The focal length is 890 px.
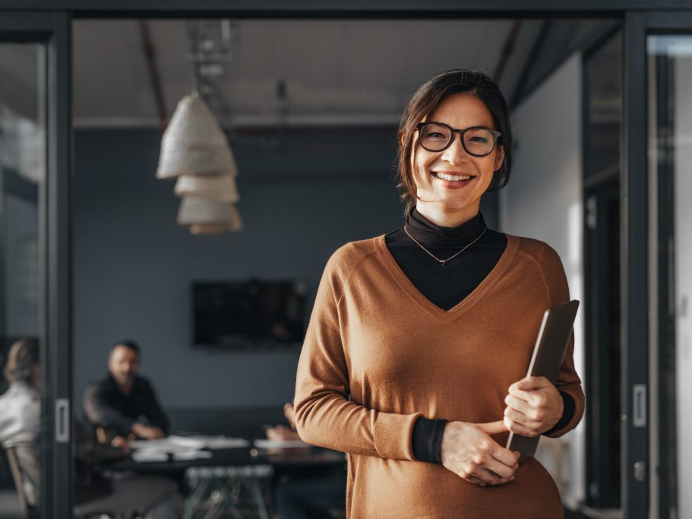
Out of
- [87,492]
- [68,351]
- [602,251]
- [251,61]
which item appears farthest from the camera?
[251,61]

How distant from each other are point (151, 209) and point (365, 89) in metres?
2.41

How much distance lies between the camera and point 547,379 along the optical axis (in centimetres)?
150

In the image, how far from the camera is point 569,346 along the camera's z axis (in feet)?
5.43

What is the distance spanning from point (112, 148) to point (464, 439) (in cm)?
793

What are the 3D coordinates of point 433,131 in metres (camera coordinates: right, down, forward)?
(0.15, -0.22, 1.55)

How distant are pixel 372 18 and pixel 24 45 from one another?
0.99m

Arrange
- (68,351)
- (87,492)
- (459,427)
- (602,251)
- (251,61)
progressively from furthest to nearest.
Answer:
(251,61)
(602,251)
(87,492)
(68,351)
(459,427)

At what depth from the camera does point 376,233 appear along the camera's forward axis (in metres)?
9.10

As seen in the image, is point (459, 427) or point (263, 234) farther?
point (263, 234)

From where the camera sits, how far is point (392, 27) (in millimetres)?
7479

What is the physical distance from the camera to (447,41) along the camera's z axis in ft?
25.0

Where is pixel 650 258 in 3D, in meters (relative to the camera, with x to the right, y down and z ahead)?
(0.90, 0.00, 2.64)

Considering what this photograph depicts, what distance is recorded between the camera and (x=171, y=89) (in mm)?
8327

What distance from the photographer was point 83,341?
8.69 metres

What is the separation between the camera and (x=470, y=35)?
7.55 meters

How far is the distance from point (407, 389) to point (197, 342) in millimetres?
7447

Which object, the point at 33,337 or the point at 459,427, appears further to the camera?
the point at 33,337

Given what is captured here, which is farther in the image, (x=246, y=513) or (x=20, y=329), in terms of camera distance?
(x=246, y=513)

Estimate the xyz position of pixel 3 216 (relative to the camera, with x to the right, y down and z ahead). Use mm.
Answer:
(-984, -122, 2566)

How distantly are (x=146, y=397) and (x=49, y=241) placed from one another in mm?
3365

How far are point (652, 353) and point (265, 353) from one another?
6.45 meters

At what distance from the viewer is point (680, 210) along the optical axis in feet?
9.02
